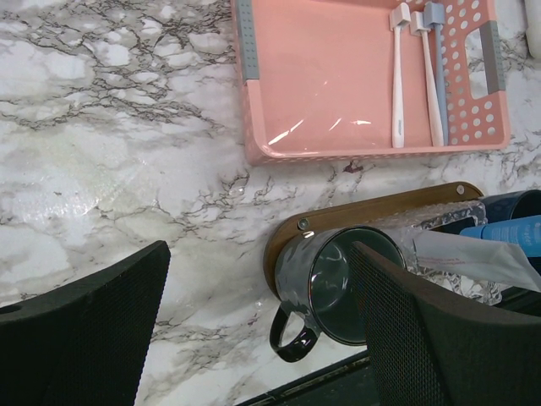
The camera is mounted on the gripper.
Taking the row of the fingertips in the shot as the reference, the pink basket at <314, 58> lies above it.
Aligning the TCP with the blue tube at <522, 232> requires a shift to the right.
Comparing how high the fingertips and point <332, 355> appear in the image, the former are higher.
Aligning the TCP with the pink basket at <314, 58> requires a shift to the right.
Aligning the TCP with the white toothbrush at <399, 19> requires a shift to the right.
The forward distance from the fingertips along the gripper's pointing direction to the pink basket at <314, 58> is 29 centimeters.
